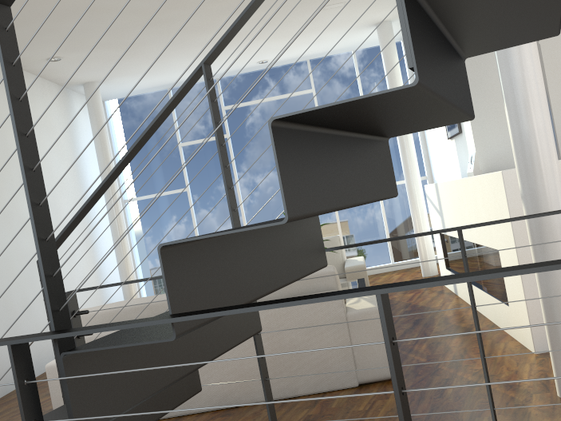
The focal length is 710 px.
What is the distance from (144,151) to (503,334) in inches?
201

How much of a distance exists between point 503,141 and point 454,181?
856mm

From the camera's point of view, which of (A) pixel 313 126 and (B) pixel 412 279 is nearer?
(A) pixel 313 126

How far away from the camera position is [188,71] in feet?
23.4

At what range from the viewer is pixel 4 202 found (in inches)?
203

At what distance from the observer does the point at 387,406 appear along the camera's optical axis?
2833mm

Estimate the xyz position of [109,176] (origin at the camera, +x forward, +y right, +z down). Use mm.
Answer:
(2265, -545, -109)

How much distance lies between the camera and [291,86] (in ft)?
25.3

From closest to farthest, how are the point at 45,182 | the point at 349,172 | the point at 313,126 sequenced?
the point at 313,126
the point at 349,172
the point at 45,182

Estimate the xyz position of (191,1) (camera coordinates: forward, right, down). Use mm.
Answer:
(4973, -620, -1457)

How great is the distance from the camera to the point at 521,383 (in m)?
2.80

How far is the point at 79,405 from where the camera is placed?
1.33m

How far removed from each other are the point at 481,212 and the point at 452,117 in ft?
7.20

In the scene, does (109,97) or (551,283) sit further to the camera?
(109,97)

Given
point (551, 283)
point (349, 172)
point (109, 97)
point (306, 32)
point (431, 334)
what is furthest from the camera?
point (109, 97)

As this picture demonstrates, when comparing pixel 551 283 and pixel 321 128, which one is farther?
pixel 551 283

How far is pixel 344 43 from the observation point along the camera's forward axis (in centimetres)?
719

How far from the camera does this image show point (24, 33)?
4.97 metres

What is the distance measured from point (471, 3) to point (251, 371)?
2.27m

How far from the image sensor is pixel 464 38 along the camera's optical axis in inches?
64.4

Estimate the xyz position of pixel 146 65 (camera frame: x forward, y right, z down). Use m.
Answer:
(6.54, -1.24, -1.34)

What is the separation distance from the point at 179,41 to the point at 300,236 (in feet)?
14.5

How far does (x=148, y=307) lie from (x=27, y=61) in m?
3.19
